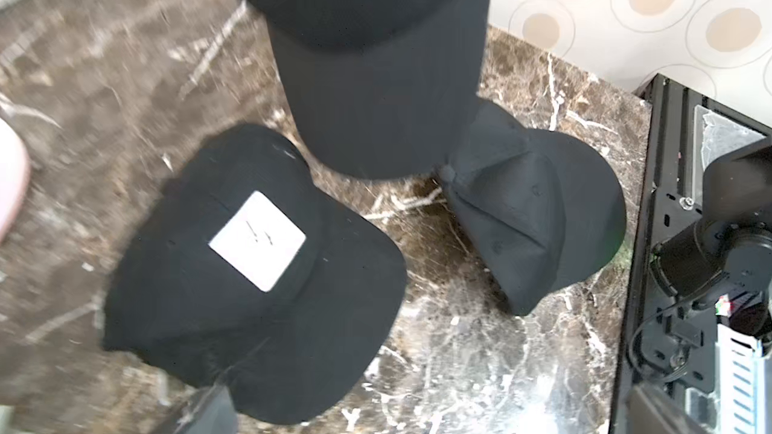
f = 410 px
Question: Camera view: the white tag left or right of the gripper?
Answer: left

Question: How far forward must the end effector still travel before its fingertips draw even with the black cap at (256,296) in mm?
Answer: 153

Question: Is the black cap at (256,296) leftward or rightward of the gripper?
Answer: left

Question: Forward gap along the gripper's axis between gripper tips and the white tag in mm?
Answer: 175

